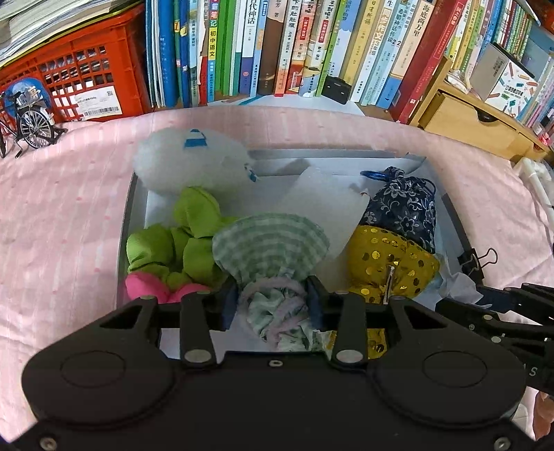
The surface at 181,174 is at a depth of six inches.
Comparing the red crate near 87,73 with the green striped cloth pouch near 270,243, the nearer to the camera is the green striped cloth pouch.
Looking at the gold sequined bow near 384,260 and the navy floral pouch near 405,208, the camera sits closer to the gold sequined bow.
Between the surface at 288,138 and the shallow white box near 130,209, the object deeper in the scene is the surface at 288,138.
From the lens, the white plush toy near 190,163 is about six inches away.
